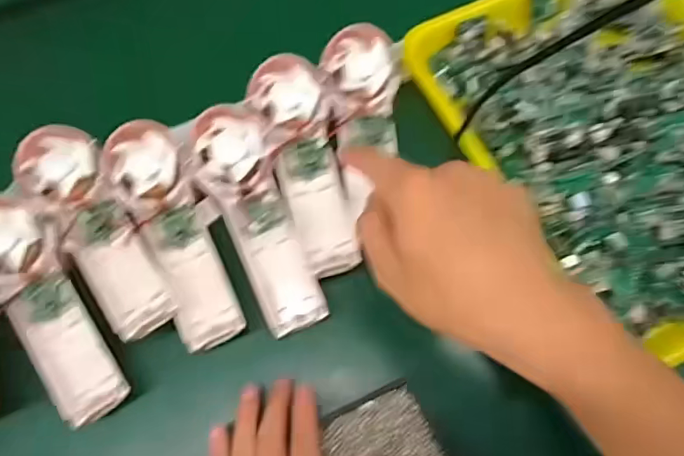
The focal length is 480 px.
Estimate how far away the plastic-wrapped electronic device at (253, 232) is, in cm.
36.9
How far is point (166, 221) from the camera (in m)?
0.342
